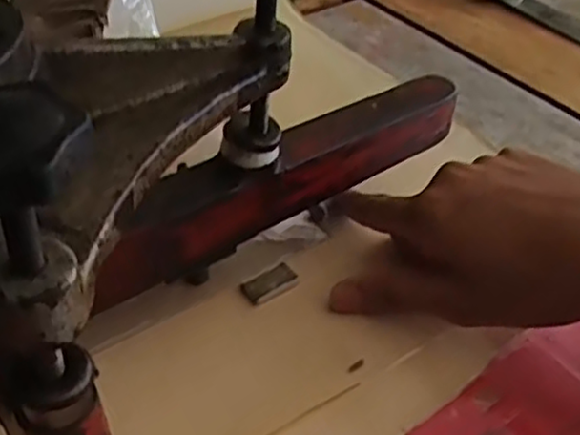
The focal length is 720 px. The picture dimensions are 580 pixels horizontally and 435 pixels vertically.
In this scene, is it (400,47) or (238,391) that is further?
(400,47)

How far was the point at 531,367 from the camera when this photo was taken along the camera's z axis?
31.8 centimetres

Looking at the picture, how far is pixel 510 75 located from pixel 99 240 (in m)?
0.401

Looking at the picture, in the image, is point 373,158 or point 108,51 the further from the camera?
point 373,158

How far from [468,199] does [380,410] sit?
96 mm

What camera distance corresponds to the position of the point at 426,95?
36.1 cm

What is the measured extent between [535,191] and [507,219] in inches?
0.84

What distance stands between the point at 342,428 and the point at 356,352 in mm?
38

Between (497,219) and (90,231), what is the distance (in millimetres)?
173

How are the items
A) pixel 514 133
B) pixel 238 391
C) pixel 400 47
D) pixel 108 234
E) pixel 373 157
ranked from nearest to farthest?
pixel 108 234, pixel 238 391, pixel 373 157, pixel 514 133, pixel 400 47

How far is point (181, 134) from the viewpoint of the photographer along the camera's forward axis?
0.236 m

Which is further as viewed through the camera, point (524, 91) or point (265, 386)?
point (524, 91)

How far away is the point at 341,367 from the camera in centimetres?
31.1

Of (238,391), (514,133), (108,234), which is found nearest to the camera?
(108,234)

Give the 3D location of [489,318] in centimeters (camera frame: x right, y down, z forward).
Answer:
(8.5, 4.3, 30.8)

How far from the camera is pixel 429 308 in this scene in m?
0.318

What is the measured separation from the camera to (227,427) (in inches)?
11.13

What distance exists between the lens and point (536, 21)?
23.25 inches

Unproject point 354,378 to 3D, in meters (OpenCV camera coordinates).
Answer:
(0.027, 0.069, 0.307)

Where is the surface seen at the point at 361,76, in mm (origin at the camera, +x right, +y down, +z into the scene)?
(49, -98, 500)

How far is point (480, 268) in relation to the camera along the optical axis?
30.0cm

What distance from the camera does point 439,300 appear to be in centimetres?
31.5

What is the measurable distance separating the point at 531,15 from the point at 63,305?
0.526 m
